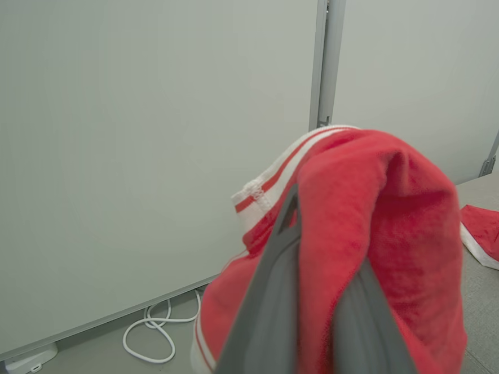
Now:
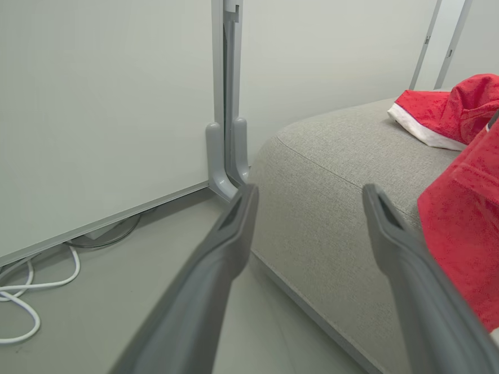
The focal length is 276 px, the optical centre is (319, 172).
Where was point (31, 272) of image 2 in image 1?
[170, 308]
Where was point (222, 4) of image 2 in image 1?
[317, 116]
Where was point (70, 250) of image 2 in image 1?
[195, 294]
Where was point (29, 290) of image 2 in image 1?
[168, 322]
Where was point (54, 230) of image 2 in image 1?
[190, 280]
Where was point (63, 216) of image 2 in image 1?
[197, 270]
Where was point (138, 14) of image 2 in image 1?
[262, 137]
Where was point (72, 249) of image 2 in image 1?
[196, 293]
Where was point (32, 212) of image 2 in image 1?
[180, 268]
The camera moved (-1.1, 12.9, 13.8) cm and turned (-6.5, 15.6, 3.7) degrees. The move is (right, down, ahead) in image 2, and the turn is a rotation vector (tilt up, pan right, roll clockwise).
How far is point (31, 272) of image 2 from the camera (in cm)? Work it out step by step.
Match in image 1: (170, 308)
Lens distortion: too large to triangulate
Depth by eye ≈ 51.5 cm
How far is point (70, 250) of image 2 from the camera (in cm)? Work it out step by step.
Match in image 1: (195, 294)
Lens distortion: too large to triangulate
Depth by eye ≈ 57.4 cm
